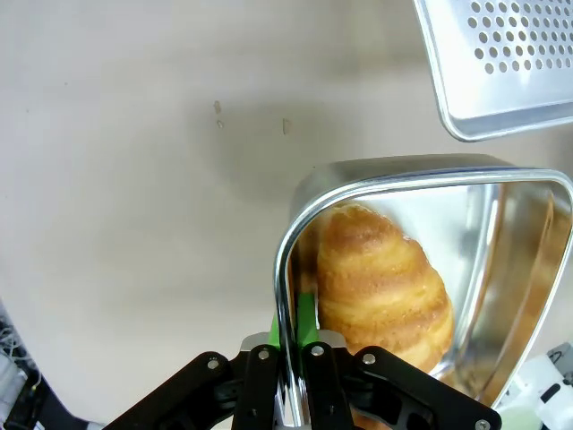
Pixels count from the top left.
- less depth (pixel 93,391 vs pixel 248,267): Pixel 248,267.
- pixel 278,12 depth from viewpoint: 22.8 centimeters.
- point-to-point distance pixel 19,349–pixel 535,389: 214.4 centimeters.
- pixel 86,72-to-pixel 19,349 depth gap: 97.5 centimeters.
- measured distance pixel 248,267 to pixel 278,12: 23.1 centimeters.
